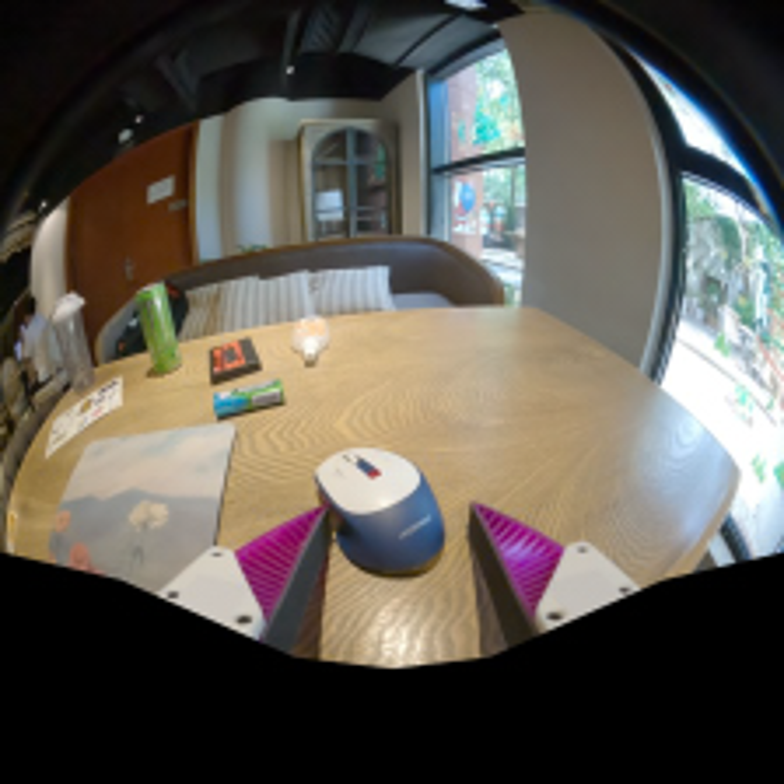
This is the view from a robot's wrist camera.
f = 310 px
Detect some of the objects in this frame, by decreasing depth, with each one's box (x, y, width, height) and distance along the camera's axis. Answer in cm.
glass door cabinet: [301, 119, 98, 123], 203.9 cm
brown sofa: [94, 234, 410, 130], 142.5 cm
striped cushion: [312, 266, 84, 49], 122.5 cm
striped cushion: [259, 270, 56, 52], 118.3 cm
striped cushion: [178, 284, 42, 59], 116.9 cm
striped cushion: [217, 276, 49, 56], 116.9 cm
clear light bulb: [290, 315, 39, 53], 45.0 cm
black and red box: [210, 340, 52, 45], 41.3 cm
green can: [136, 284, 46, 90], 35.6 cm
green and blue packet: [214, 378, 70, 42], 31.0 cm
blue and white computer mouse: [315, 448, 129, 126], 16.3 cm

